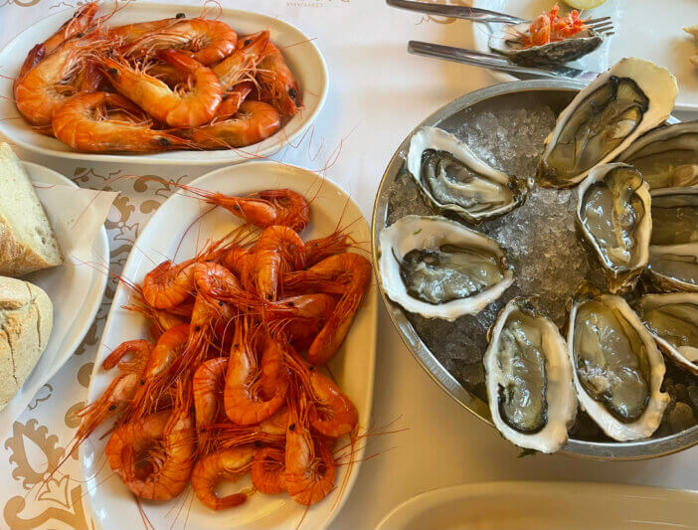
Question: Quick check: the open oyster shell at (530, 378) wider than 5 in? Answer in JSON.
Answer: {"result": false}

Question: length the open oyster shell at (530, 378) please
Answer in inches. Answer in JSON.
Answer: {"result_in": 3.9}

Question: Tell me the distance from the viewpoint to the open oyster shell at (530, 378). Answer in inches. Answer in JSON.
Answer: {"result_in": 18.9}

